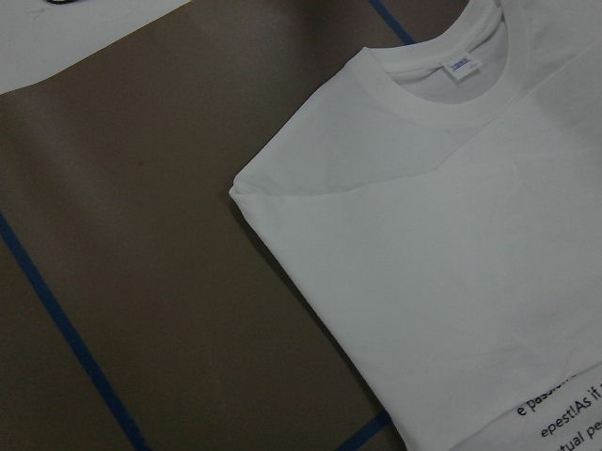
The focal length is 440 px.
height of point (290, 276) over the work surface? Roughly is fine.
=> 0 centimeters.
